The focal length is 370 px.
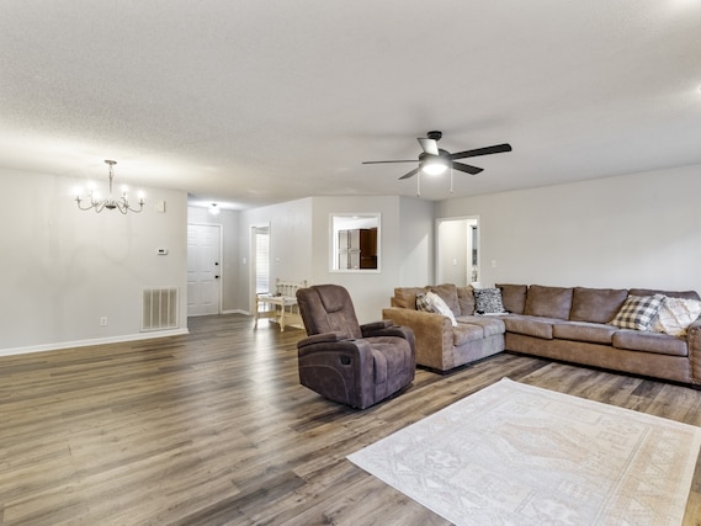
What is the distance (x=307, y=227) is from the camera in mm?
7026

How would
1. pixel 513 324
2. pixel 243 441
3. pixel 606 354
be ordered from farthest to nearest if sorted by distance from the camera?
1. pixel 513 324
2. pixel 606 354
3. pixel 243 441

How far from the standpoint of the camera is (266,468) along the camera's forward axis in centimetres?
233

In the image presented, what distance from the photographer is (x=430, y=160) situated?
129 inches

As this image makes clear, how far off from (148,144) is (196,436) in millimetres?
2939

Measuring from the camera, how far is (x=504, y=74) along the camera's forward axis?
234cm

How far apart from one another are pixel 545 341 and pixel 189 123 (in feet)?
15.9

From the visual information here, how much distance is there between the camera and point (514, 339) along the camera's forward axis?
5.10m

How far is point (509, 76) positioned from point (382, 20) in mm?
1035

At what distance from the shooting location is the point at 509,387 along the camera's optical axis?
3755 mm

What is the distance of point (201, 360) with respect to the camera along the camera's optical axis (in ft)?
16.0

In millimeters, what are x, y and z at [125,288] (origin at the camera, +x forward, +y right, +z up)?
(5983, -3572, -412)

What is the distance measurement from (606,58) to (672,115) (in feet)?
4.60

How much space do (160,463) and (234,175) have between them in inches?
151

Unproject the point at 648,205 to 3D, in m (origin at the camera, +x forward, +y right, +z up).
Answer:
(4.73, 3.97, 0.77)

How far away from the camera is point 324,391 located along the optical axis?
3412mm

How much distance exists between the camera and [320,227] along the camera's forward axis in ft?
22.4

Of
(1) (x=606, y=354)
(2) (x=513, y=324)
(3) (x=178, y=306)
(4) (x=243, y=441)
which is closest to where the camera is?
(4) (x=243, y=441)

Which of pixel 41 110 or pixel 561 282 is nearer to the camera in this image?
pixel 41 110

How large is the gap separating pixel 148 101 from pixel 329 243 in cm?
418

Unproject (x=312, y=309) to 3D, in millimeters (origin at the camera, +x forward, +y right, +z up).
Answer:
(3674, -375, -467)

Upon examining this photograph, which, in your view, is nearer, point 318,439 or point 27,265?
point 318,439
